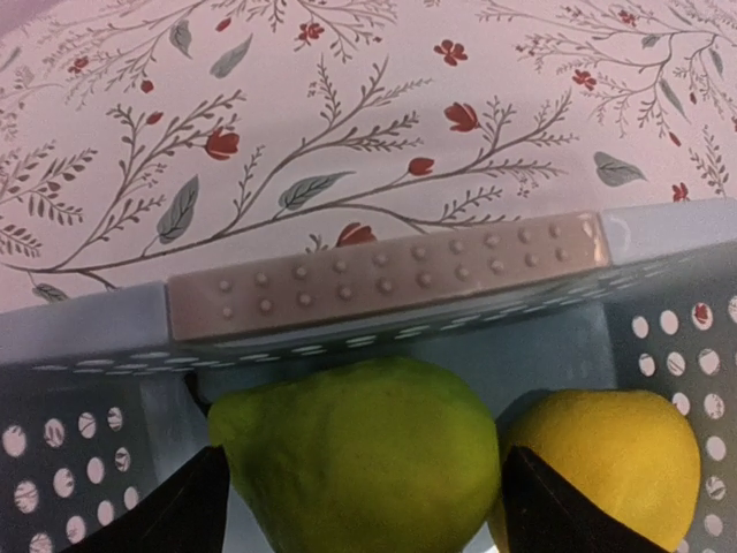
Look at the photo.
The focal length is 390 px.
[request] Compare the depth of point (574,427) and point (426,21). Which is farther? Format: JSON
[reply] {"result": "point (426,21)"}
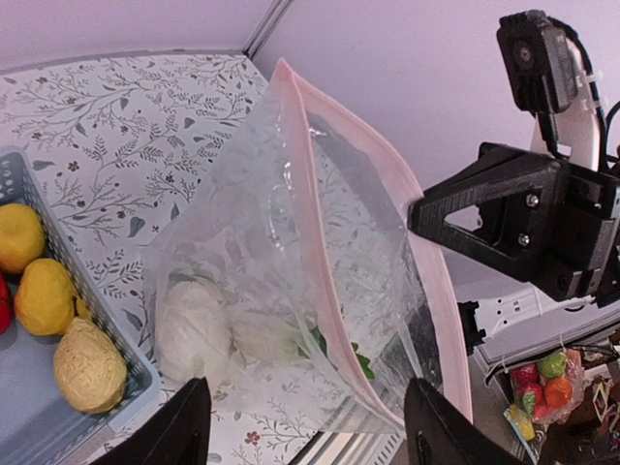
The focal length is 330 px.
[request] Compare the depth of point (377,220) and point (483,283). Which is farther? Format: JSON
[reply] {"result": "point (483,283)"}
